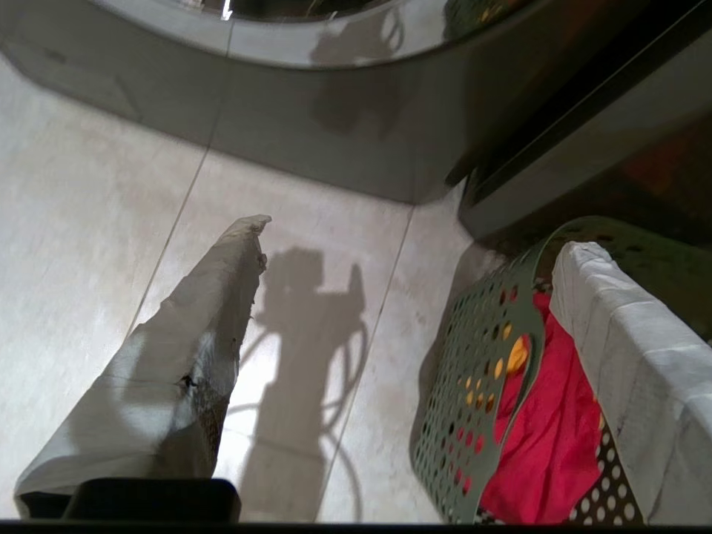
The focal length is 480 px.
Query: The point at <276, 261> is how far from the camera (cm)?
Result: Roughly 73.4 cm from the viewpoint.
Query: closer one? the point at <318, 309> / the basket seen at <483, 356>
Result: Going with the basket seen at <483, 356>.
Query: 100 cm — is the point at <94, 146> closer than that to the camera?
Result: Yes.
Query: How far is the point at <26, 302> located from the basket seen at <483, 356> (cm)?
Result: Roughly 62.3 cm.
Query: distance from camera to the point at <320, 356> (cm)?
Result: The point at <320, 356> sits about 72.1 cm away.
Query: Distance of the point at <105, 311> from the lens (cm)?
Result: Roughly 69.2 cm from the viewpoint.
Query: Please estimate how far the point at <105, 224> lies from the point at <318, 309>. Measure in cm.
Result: It's about 33.5 cm.
